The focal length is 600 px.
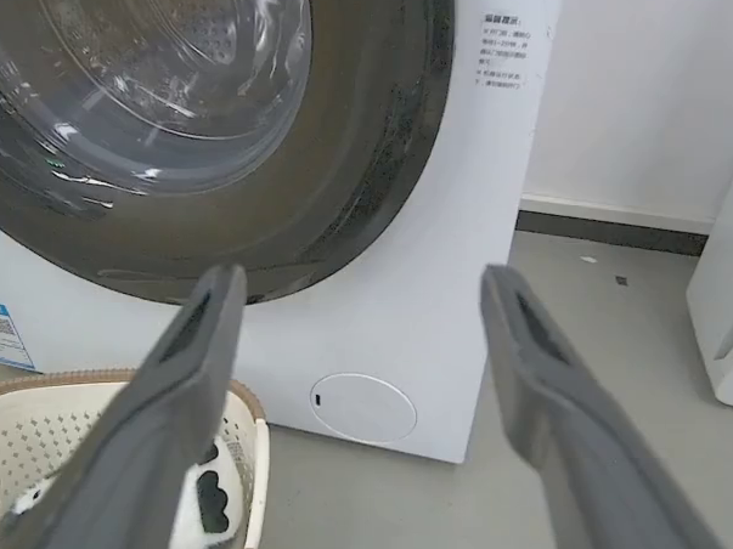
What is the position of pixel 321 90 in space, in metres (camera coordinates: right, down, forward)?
(-0.031, -0.125, 0.399)

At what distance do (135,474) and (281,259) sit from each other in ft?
1.344

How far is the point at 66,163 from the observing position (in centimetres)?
51.5

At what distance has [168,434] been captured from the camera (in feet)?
0.264

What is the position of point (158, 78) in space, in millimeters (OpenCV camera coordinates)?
(-177, -168, 496)

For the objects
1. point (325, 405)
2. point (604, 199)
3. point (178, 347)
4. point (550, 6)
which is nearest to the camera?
point (178, 347)

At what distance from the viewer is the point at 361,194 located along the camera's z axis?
1.390ft

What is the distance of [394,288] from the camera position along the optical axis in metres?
0.521

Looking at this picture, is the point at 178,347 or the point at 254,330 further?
the point at 254,330

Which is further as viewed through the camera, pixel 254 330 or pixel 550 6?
pixel 254 330

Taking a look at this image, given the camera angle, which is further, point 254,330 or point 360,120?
point 254,330

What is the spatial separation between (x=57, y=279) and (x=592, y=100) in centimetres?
75.4

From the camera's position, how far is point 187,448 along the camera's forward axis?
8.5cm

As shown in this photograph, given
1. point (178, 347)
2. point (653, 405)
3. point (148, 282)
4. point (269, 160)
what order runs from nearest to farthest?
point (178, 347)
point (269, 160)
point (148, 282)
point (653, 405)

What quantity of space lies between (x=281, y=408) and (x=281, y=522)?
4.59 inches

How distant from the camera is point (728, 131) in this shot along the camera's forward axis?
86.2 centimetres

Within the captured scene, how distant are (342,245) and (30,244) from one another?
304 mm

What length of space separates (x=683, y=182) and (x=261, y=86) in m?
0.728

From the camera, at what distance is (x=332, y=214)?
44.1 cm

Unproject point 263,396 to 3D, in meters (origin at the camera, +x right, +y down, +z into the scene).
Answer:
(-0.114, 0.133, 0.659)

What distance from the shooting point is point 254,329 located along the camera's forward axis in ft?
1.949

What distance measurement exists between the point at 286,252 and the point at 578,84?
0.601m

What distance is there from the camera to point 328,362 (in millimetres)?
601
